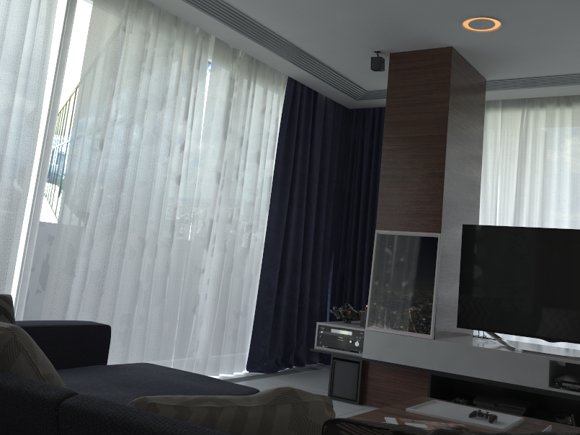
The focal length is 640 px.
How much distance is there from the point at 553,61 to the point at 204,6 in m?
2.55

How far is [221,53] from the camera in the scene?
4924 millimetres

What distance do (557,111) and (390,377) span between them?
280cm

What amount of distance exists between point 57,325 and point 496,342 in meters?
2.90

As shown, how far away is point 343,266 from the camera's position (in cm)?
637

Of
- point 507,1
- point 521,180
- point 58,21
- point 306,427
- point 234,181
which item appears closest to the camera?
point 306,427

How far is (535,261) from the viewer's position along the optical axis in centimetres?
409

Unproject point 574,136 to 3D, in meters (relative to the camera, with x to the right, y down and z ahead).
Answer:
(2.42, -0.69, 5.28)

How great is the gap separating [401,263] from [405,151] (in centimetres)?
80

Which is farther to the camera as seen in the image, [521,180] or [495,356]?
[521,180]

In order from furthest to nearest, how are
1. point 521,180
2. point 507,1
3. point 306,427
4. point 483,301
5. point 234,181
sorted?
point 521,180, point 234,181, point 483,301, point 507,1, point 306,427

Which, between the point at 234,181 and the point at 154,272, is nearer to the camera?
the point at 154,272

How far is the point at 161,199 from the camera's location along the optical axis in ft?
14.7

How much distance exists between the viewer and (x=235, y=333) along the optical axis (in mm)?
5195

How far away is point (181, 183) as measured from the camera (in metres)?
4.65

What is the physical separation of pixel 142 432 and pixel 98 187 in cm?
317

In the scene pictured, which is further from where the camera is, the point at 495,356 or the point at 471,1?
the point at 495,356

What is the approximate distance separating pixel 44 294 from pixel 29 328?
1038 mm

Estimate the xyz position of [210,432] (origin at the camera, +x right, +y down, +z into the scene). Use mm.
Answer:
(-125, 340, 1056)

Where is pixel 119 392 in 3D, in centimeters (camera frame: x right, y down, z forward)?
(-68, 69, 265)

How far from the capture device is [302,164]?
5.88 m

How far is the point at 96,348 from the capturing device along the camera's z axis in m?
3.37

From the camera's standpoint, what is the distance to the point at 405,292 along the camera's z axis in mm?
4396
